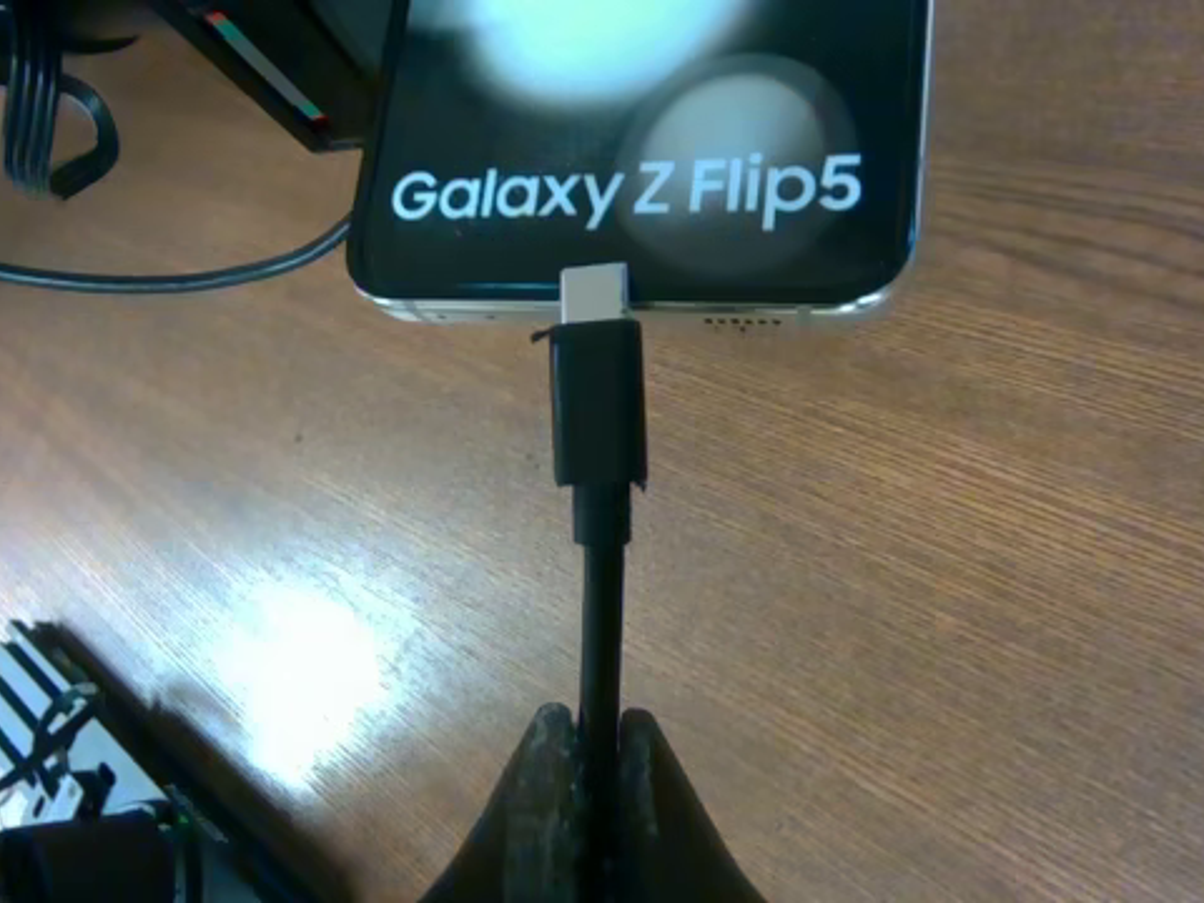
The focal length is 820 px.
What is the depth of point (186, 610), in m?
0.417
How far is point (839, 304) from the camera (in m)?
0.087
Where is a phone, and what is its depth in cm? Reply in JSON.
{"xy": [678, 139], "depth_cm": 9.7}
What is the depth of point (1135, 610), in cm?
23.0
